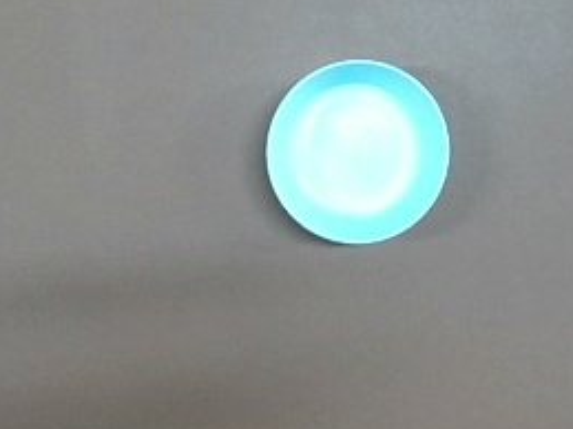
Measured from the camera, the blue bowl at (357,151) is 59.6 cm away.
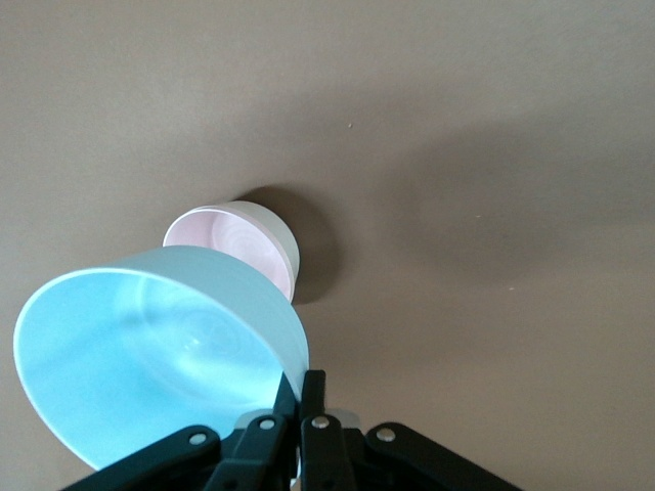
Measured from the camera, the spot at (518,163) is 27.8 cm away.
